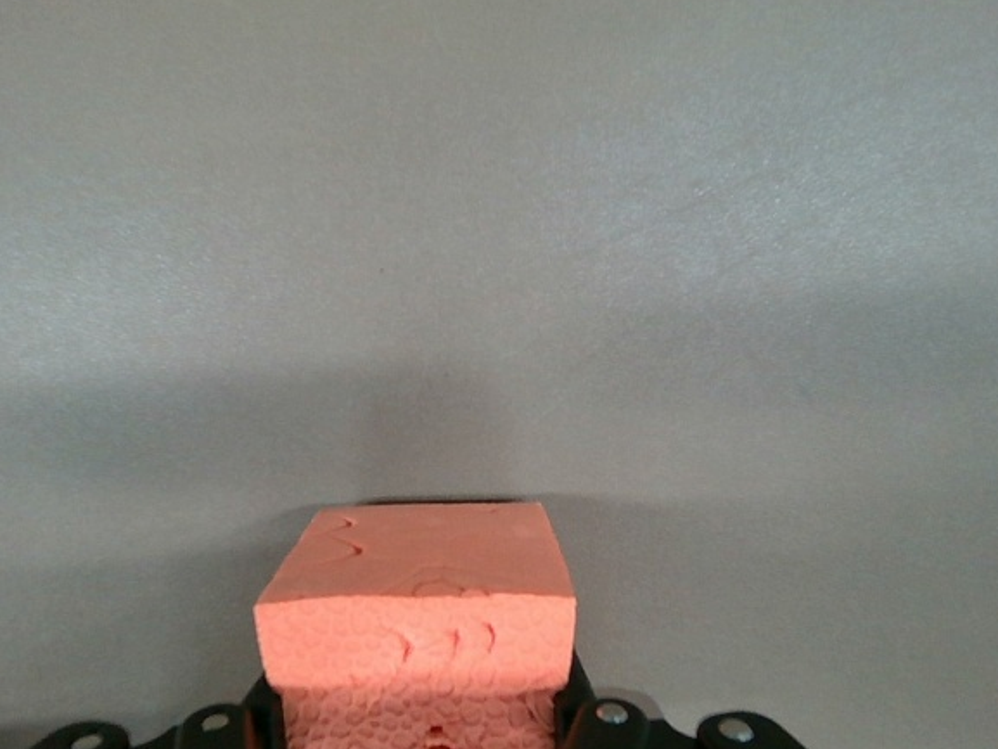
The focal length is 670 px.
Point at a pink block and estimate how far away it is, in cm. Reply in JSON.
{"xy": [414, 623], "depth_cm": 11.6}
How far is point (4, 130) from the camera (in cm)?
17.9
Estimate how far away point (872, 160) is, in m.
0.18
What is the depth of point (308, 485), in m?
0.19
